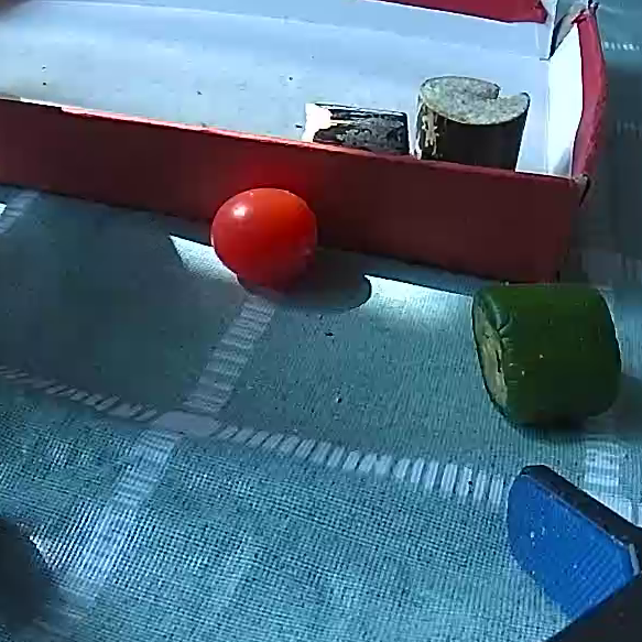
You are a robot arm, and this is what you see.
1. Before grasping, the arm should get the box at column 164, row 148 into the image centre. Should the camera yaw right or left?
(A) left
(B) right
A
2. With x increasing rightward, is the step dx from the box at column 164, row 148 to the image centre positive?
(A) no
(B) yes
B
